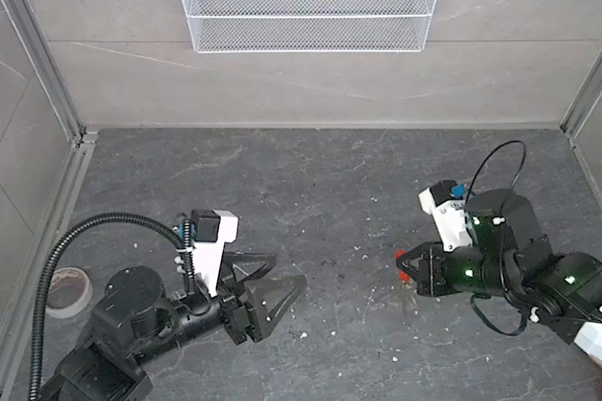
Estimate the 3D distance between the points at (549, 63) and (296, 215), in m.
0.642
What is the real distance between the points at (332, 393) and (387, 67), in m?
0.674
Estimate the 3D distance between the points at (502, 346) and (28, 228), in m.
0.948
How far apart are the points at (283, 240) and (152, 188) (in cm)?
31.5
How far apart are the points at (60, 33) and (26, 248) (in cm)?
45.1
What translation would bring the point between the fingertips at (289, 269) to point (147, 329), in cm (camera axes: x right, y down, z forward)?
-13.9, 3.6, -12.7
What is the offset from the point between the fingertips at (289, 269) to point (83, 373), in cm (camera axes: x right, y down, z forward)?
-20.2, 8.0, -12.8
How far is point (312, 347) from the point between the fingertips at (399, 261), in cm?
25.5
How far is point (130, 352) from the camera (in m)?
0.513
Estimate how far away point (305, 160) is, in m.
1.175
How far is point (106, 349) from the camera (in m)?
0.539
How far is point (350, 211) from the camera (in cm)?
108.6
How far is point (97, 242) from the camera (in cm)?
103.7
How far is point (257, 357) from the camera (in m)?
0.887
